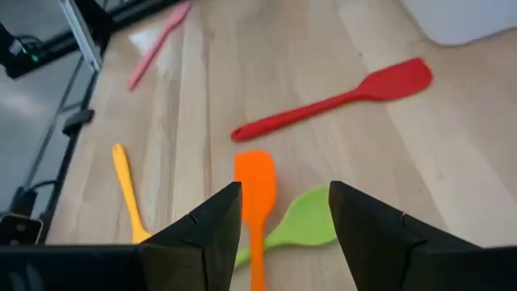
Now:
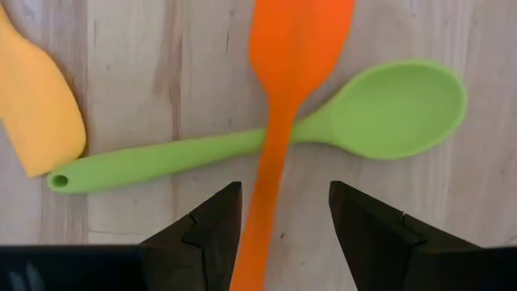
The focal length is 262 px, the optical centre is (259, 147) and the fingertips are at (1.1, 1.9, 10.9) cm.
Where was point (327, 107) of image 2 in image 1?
[280, 224]
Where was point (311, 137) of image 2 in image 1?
[276, 243]
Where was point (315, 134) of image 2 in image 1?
[278, 241]
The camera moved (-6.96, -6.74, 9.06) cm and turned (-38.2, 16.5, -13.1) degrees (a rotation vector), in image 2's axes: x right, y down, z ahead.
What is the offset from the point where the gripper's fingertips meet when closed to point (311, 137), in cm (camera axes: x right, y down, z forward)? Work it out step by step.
Same point in image 1: (276, 243)
Lens distortion: small
Without the rotation = (276, 243) rotated by (38.2, -16.5, 13.1) degrees = (196, 54)
Parallax in x = 196 - 311 = -115 px
Pixels from centre = 196 - 259 = -63 px
Depth = (focal length · move right - pixels from centre · move ahead) / parallax = (262 · (-6.96) - (-63) · 9.06) / (-115) = (-1823.52 - (-570.78)) / (-115) = -1252.74 / (-115) = 10.9 cm
Right of the camera = (x - centre x) · depth / focal length = (311 - 259) · 10.9 / 262 = 2.2 cm
Down from the camera = (y - centre y) · depth / focal length = (137 - 147) · 10.9 / 262 = -0.4 cm
Offset = (right, down, depth) - fingertips = (2.2, -0.4, 10.9) - (1.1, 1.9, 10.9) = (1.1, -2.3, 0.0) cm
Would the fingertips close on that exact spot? no
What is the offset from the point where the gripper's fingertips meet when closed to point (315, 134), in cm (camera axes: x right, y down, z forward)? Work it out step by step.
Same point in image 1: (278, 241)
Lens distortion: small
Without the rotation = (278, 241) rotated by (38.2, -16.5, 13.1) degrees = (198, 52)
Parallax in x = 198 - 315 = -117 px
Pixels from centre = 198 - 259 = -61 px
Depth = (focal length · move right - pixels from centre · move ahead) / parallax = (262 · (-6.96) - (-61) · 9.06) / (-117) = (-1823.52 - (-552.66)) / (-117) = -1270.86 / (-117) = 10.9 cm
Right of the camera = (x - centre x) · depth / focal length = (315 - 259) · 10.9 / 262 = 2.3 cm
Down from the camera = (y - centre y) · depth / focal length = (134 - 147) · 10.9 / 262 = -0.5 cm
Offset = (right, down, depth) - fingertips = (2.3, -0.5, 10.9) - (1.1, 1.9, 10.9) = (1.2, -2.4, 0.0) cm
Would the fingertips close on that exact spot? no
